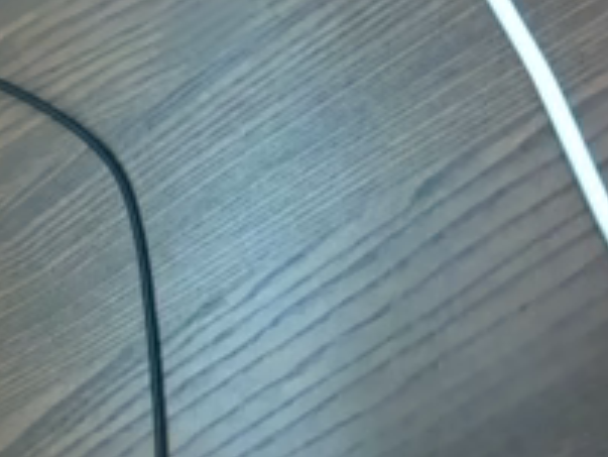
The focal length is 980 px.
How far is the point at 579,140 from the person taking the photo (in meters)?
0.43

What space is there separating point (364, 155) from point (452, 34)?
0.06 meters

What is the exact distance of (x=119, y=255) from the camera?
44.4 centimetres

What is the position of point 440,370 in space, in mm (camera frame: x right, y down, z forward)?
(52, 58, 431)

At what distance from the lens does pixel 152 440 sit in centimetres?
43.8

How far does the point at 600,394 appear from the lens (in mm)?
427

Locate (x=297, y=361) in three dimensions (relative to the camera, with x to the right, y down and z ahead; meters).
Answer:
(-0.005, 0.057, 0.435)

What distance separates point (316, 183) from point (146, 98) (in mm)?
85

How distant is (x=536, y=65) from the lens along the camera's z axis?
0.43m

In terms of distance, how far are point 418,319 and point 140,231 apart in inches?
4.87

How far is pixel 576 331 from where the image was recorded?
429mm

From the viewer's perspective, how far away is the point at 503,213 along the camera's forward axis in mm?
433

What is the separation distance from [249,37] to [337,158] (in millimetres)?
67

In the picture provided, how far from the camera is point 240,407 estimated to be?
436mm

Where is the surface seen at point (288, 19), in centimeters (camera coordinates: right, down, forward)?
(-0.8, -9.2, 44.4)

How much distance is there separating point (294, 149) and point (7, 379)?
0.17 meters

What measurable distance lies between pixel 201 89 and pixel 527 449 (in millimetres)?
200

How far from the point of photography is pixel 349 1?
44.3cm

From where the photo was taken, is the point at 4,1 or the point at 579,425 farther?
the point at 4,1
